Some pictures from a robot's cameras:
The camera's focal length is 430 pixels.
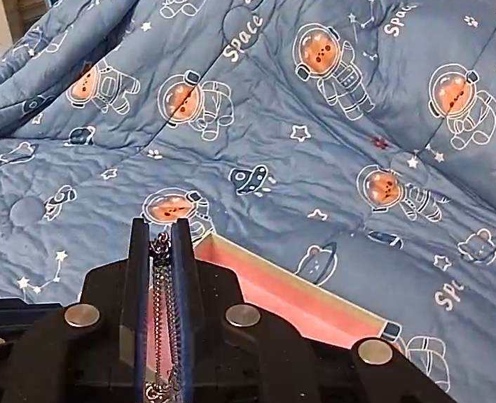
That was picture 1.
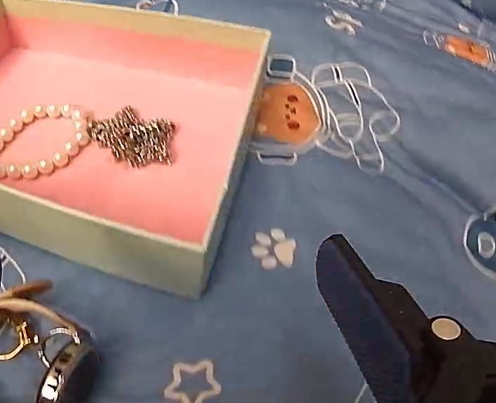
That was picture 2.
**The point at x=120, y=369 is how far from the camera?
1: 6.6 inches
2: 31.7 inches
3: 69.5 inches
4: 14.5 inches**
1: 6.6 inches

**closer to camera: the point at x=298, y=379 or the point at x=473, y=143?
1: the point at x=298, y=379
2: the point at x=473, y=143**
1: the point at x=298, y=379

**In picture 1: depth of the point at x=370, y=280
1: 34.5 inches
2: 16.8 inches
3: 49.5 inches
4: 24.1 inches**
2: 16.8 inches

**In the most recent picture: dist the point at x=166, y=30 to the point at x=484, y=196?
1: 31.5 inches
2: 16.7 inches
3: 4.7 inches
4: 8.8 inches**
4: 8.8 inches

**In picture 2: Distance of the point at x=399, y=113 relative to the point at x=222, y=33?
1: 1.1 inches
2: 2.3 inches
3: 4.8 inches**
3: 4.8 inches

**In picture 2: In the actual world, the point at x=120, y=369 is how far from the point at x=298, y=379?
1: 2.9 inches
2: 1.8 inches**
1: 2.9 inches

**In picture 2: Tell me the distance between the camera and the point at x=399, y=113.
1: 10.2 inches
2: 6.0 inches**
1: 10.2 inches

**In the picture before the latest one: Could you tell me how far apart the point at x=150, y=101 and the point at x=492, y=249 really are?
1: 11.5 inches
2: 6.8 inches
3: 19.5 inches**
3: 19.5 inches

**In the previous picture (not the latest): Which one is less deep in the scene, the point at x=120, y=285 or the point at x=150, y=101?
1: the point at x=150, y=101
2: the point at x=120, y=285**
2: the point at x=120, y=285

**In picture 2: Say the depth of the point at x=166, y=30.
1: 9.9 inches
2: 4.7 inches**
1: 9.9 inches

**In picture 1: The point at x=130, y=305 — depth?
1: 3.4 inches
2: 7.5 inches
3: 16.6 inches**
1: 3.4 inches

